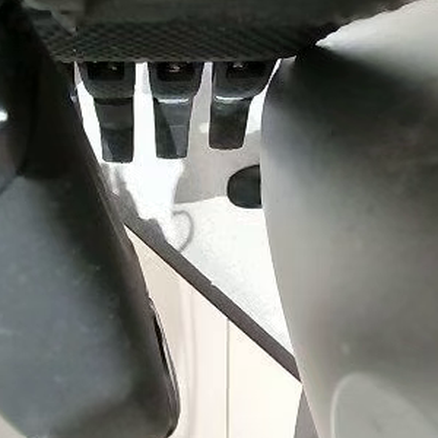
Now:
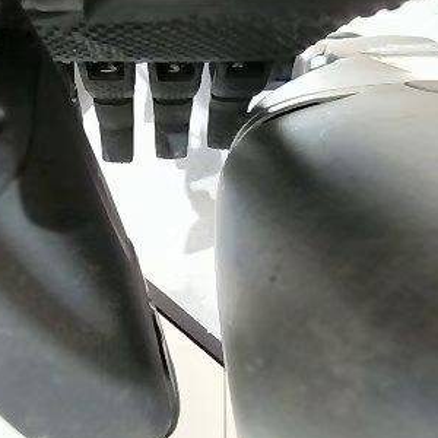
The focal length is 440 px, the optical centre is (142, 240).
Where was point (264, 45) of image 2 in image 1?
on the gripper
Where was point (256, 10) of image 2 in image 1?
on the gripper
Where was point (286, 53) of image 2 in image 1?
on the gripper
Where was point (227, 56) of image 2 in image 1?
on the gripper
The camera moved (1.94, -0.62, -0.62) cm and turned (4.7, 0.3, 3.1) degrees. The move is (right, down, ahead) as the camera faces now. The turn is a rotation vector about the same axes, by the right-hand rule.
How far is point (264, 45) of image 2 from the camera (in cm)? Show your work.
Match in image 1: it moves with the camera, so can't triangulate
Depth by eye: about 7.7 cm
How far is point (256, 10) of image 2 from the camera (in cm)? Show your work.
Match in image 1: it moves with the camera, so can't triangulate
Depth by eye: about 6.3 cm
